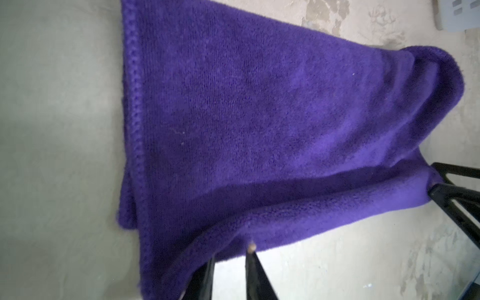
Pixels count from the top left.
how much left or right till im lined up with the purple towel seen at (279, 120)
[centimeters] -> right 3cm
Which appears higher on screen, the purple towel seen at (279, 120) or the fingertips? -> the purple towel seen at (279, 120)
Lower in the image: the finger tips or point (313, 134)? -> the finger tips
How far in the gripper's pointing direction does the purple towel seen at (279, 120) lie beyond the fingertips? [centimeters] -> 5cm
